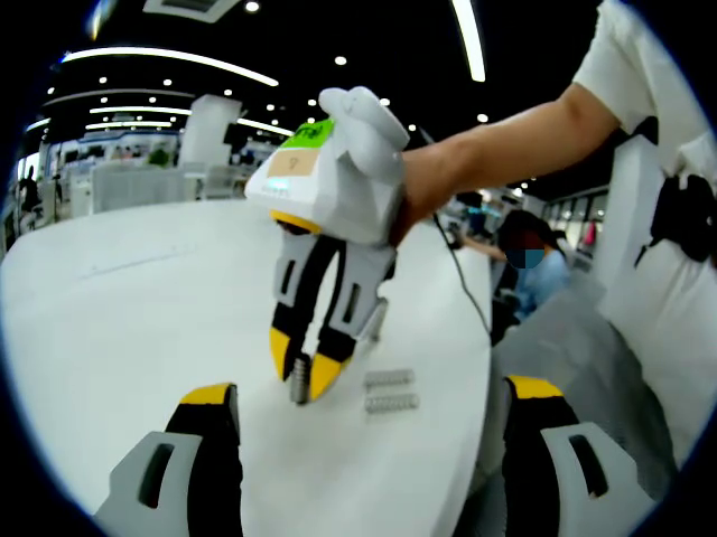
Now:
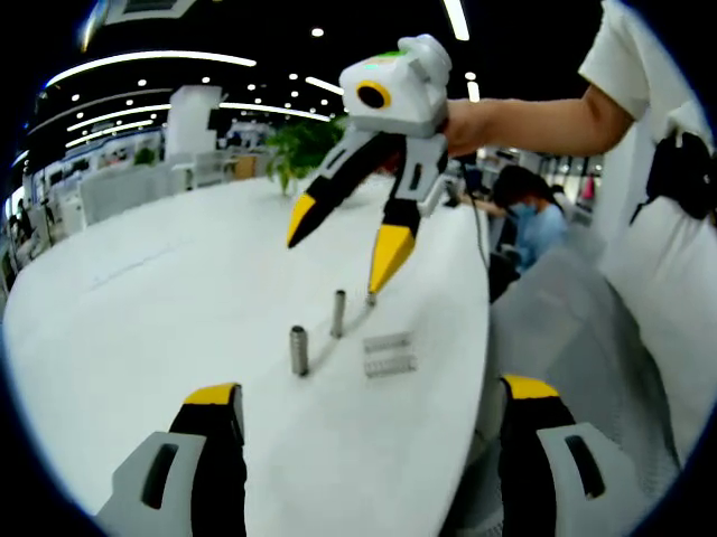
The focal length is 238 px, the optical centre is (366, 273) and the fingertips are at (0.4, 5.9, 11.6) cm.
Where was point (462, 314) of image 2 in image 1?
[464, 355]
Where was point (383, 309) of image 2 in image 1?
[387, 344]
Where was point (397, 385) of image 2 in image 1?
[397, 422]
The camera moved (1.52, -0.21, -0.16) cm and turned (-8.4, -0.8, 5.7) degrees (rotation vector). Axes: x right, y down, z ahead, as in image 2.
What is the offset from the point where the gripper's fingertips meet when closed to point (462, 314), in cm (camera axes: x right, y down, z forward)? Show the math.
Same point in image 1: (464, 355)
Lens distortion: small
Corrected for the turn = (464, 355) rotated by (8.4, 0.8, -5.7) degrees = (470, 308)
Disparity in x = 470 - 462 = 8 px, too small to triangulate
Depth by eye ~ 33.0 cm
Right of the camera ~ 14.2 cm
Down from the camera ~ 6.1 cm
Offset = (right, down, depth) - fingertips = (14.2, 6.1, 33.0) - (0.4, 5.9, 11.6) = (13.8, 0.2, 21.4) cm
Between the fingers? no
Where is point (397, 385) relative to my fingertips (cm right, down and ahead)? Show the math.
Same point in image 1: (397, 422)
Lens distortion: too large to triangulate
Depth by eye ~ 21.1 cm
Right of the camera ~ 3.0 cm
Down from the camera ~ 10.9 cm
Offset = (right, down, depth) - fingertips = (3.0, 10.9, 21.1) - (0.4, 5.9, 11.6) = (2.6, 5.0, 9.5) cm
Between the fingers? no
